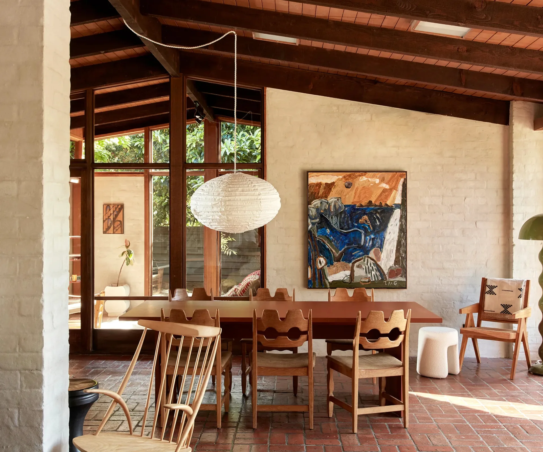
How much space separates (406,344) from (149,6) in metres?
3.89

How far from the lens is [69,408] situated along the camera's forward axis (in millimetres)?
3053

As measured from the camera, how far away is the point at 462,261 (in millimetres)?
6555

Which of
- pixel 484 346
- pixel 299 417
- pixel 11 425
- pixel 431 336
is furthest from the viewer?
pixel 484 346

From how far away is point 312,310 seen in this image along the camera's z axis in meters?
4.86

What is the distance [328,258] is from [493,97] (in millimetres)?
2830

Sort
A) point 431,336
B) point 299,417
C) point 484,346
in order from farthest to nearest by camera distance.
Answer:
point 484,346
point 431,336
point 299,417

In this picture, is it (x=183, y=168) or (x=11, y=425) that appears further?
(x=183, y=168)

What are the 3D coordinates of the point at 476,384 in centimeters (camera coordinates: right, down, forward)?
(211, 164, 537)

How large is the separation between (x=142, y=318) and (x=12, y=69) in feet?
8.09

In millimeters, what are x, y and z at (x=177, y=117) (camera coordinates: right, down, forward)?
(-1221, -1419, 6762)

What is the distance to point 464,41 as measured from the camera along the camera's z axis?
4.83 m

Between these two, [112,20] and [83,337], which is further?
[83,337]

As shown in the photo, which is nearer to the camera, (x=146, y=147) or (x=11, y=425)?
(x=11, y=425)

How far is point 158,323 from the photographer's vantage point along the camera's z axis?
3129 mm

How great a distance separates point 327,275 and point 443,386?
1937 millimetres

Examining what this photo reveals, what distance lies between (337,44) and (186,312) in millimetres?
2972

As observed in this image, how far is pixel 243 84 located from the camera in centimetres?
670

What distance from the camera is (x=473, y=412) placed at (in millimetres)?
4543

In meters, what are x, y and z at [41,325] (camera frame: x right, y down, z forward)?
(-1.20, 0.52, 2.71)

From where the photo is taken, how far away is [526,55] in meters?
4.88

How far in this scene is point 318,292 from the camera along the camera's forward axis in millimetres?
6613

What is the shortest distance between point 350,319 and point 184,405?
2.14 metres
